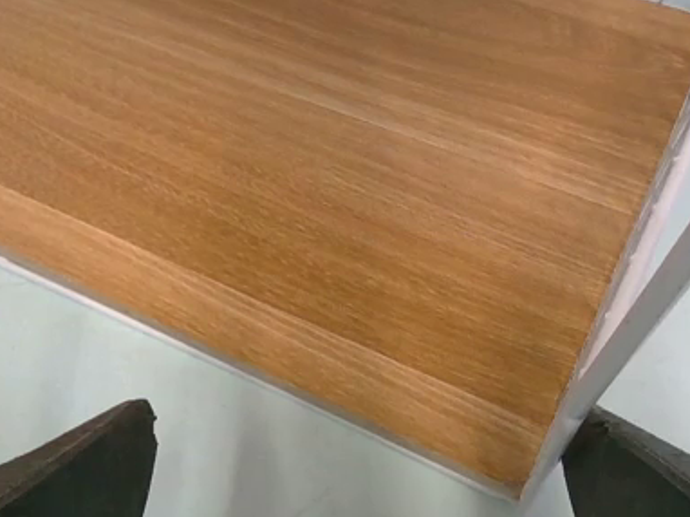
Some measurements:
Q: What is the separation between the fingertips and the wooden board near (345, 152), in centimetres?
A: 11.7 cm.
